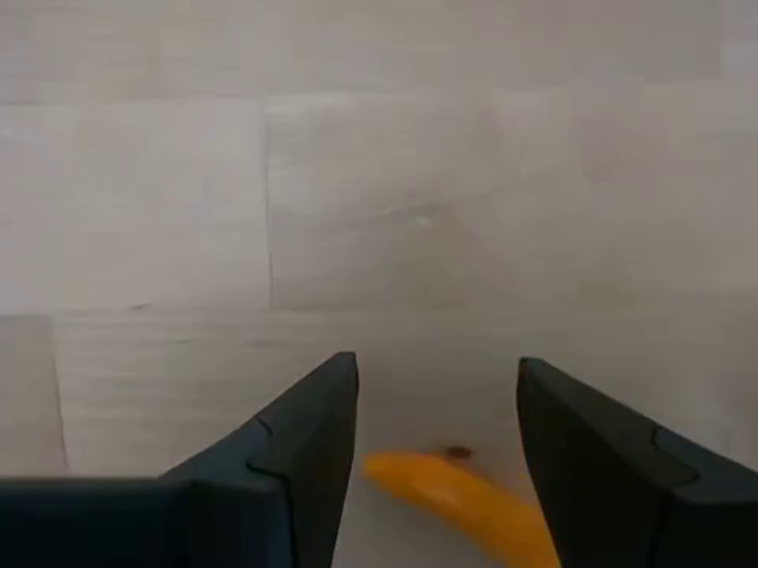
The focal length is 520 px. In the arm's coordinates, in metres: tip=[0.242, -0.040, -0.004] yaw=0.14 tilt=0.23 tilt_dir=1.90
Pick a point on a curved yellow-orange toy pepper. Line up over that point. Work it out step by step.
Curved yellow-orange toy pepper: pixel (425, 480)
Where the gripper would land: (443, 365)
Error right in the image ≈ -0.003 m
Error up in the image ≈ -0.024 m
Image right, in the arm's axes = (cos(yaw), sin(yaw)) = (cos(0.14), sin(0.14)) = (0.990, 0.140)
Image up, in the arm's axes = (-sin(yaw), cos(yaw)) = (-0.140, 0.990)
Move = error right × image right + error up × image up = -0.003 × (0.990, 0.140) + (-0.024) × (-0.140, 0.990) = (0.000, -0.024) m
Goal = tip + move = (0.242, -0.040) + (0.000, -0.024) = (0.242, -0.064) m
Distance to move = √(0.000² + (-0.024)²) = 0.024 m
Lined up before the move (within 0.02 m)? 0.024 ≥ 0.02, so no
